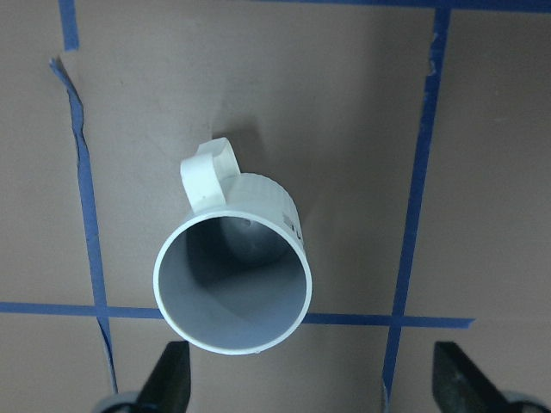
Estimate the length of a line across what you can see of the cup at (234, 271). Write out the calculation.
Real size ≈ 10.6 cm
Edge pixels: (214, 351), (260, 175)
Apparent size = √((260 − 214)² + (351 − 175)²) = 182 px
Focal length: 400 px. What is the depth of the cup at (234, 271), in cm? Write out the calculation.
Depth = focal length × real size / apparent size = 400 × 10.6 / 182 = 23.3 cm
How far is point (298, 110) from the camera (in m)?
0.246
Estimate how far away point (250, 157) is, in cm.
25.6
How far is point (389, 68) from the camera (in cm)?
23.8
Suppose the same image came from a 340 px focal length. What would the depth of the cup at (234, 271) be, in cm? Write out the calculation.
Depth = focal length × real size / apparent size = 340 × 10.6 / 182 = 19.8 cm
